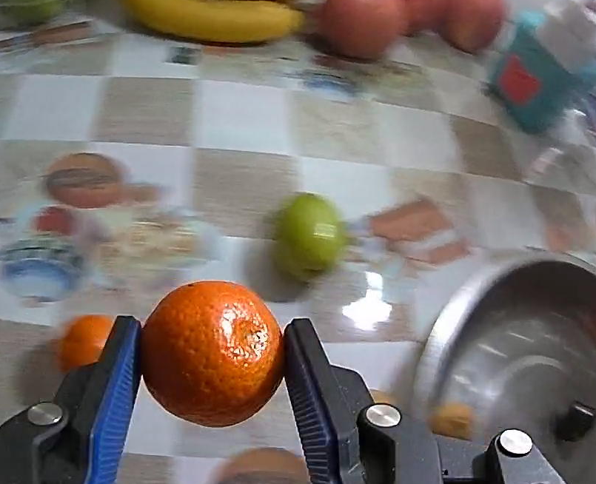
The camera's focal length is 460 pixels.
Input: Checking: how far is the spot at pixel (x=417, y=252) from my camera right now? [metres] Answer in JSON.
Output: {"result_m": 0.29}
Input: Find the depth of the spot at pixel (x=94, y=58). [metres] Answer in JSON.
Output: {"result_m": 0.30}
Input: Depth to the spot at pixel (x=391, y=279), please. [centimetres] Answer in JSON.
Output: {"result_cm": 27}
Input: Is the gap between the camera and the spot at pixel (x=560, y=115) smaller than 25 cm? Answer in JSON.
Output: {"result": false}
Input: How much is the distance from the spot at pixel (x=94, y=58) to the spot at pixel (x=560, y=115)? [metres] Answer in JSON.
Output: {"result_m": 0.42}
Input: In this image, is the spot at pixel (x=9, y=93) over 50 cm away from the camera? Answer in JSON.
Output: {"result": false}
